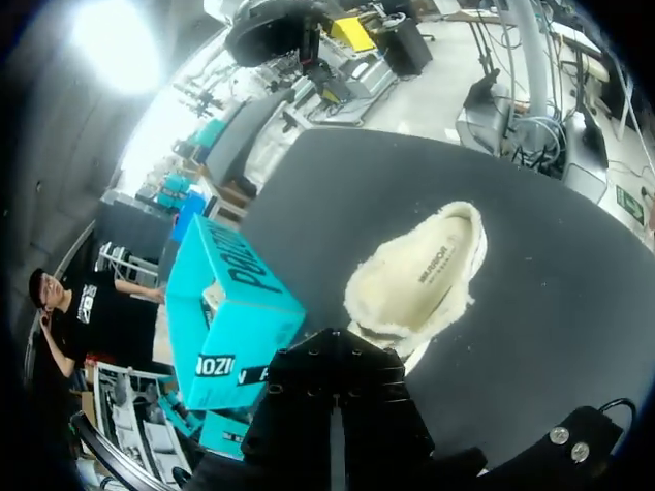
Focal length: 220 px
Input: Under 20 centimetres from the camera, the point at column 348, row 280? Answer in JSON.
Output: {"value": false}
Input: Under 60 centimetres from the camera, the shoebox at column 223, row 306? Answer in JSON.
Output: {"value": true}
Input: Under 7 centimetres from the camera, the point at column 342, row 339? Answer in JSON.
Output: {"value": false}
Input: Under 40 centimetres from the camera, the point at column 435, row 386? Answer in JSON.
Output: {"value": true}
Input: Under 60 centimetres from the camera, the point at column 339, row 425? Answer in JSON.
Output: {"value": true}
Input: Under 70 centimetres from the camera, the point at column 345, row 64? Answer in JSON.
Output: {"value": false}
